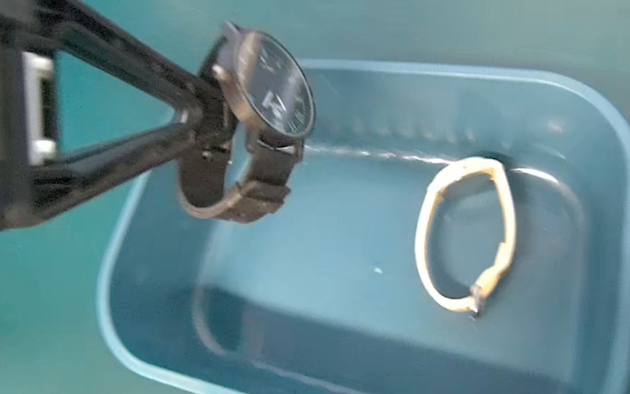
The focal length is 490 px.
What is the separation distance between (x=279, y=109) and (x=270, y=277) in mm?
133

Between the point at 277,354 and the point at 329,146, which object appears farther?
the point at 329,146

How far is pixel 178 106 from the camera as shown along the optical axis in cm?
17.6

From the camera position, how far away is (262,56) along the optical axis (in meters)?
0.193

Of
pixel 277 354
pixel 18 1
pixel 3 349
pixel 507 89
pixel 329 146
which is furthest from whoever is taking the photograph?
pixel 3 349

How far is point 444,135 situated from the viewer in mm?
274

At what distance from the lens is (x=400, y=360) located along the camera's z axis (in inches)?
9.78

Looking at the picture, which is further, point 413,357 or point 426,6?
point 426,6

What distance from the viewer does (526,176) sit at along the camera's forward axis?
10.37 inches

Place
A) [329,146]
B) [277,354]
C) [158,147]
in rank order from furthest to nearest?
[329,146] > [277,354] > [158,147]

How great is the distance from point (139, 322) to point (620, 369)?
22.4 centimetres

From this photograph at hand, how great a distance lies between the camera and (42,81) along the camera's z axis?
121 mm

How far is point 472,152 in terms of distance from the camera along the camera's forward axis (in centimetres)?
27.2

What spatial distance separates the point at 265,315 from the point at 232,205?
11.4 centimetres

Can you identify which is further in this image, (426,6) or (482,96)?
(426,6)

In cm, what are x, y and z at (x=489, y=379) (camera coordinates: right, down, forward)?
(8.9, 8.6, 22.8)

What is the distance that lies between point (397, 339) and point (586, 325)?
96 mm

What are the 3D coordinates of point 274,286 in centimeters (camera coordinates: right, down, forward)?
(-2.2, 5.1, 29.4)

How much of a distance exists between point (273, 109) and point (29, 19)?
0.275 ft

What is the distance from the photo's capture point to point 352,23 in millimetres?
368

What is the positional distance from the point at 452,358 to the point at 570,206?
0.100m

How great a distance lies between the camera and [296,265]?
0.294 metres

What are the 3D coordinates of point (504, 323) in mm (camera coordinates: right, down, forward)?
(99, 61, 237)
